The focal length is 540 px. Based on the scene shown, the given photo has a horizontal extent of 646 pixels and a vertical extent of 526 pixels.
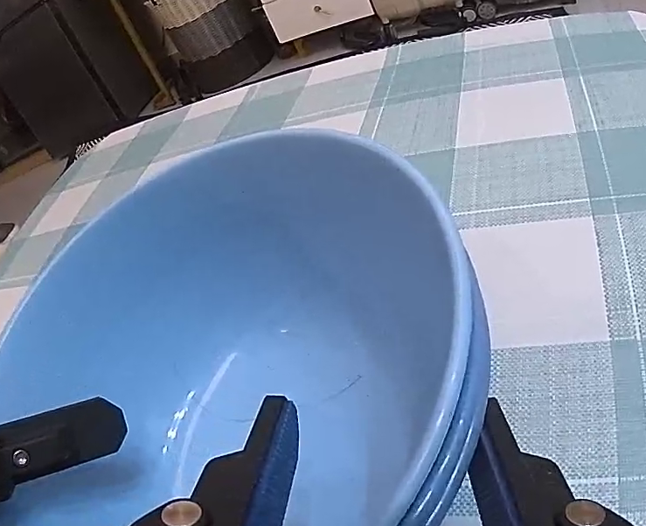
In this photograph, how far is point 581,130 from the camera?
31.9 cm

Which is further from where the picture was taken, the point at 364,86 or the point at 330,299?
the point at 364,86

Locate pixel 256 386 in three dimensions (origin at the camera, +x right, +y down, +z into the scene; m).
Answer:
(-0.025, 0.045, 0.191)

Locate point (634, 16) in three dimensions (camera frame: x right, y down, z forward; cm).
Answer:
(28.9, -24.1, 40.8)

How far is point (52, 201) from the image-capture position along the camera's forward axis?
618 millimetres

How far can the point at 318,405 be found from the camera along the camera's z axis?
176 mm

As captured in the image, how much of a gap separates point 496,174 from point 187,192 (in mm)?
206

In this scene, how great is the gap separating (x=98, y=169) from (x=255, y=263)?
0.506m

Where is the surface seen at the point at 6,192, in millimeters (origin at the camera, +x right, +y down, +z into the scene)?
(-1714, -389, 2507)

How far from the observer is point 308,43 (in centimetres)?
202.4

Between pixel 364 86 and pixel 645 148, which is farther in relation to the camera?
pixel 364 86

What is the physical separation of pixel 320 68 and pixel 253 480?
1.728ft

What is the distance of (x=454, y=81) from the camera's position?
424 millimetres

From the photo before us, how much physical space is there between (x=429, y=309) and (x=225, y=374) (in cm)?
9.1

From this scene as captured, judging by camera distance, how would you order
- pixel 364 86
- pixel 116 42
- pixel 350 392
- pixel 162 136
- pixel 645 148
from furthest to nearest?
pixel 116 42 → pixel 162 136 → pixel 364 86 → pixel 645 148 → pixel 350 392

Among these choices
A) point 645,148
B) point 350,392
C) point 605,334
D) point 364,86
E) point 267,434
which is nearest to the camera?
point 267,434

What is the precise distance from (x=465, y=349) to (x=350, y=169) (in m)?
0.082

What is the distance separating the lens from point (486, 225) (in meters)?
0.295

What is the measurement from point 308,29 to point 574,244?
1855 mm

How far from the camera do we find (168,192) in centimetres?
19.5

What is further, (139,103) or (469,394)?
(139,103)

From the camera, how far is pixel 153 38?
7.294ft

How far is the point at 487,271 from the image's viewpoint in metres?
0.271
